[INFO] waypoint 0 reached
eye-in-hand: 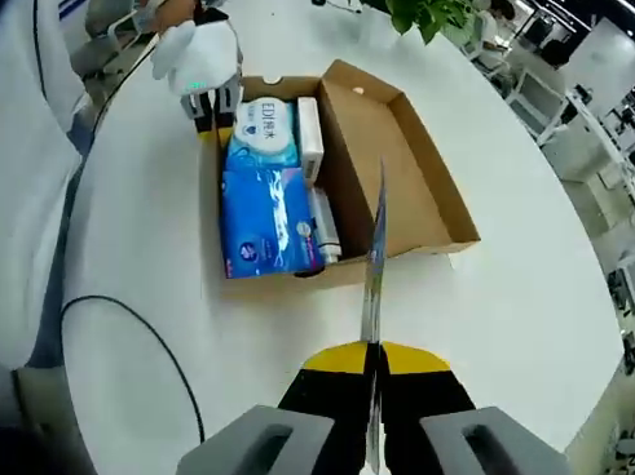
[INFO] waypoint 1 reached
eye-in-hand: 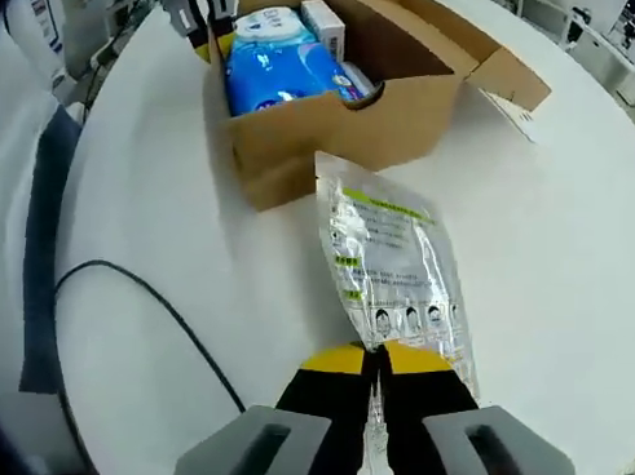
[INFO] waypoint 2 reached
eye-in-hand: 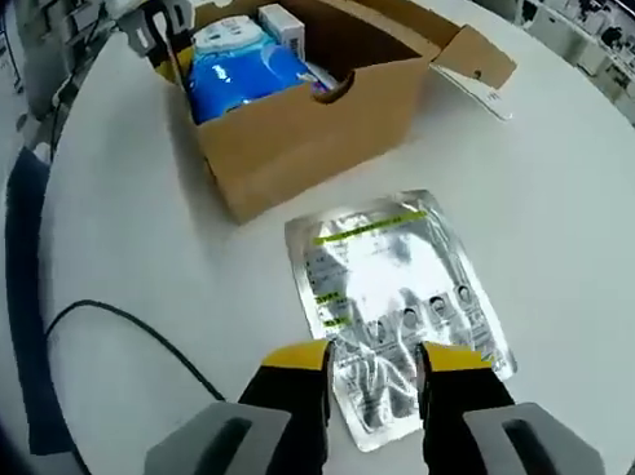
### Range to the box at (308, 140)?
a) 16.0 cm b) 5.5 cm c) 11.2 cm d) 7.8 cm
a)

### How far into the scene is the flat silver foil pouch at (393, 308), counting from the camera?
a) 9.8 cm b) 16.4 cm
b)

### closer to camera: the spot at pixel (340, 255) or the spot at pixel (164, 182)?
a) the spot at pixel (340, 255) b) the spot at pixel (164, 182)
a)

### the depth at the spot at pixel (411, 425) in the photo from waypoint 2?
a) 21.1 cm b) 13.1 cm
b)

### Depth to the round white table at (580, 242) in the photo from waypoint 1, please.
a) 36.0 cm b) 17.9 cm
b)

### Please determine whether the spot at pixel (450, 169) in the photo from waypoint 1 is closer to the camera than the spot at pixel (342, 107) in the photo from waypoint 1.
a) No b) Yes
a)

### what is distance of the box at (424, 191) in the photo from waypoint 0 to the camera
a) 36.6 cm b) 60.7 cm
a)

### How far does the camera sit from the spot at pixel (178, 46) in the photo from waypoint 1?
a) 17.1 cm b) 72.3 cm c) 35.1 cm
c)

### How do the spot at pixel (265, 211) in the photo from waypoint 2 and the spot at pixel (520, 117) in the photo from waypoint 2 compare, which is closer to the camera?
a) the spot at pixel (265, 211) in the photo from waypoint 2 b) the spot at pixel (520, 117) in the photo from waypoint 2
a)

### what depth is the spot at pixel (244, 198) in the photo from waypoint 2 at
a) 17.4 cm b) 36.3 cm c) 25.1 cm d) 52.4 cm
a)

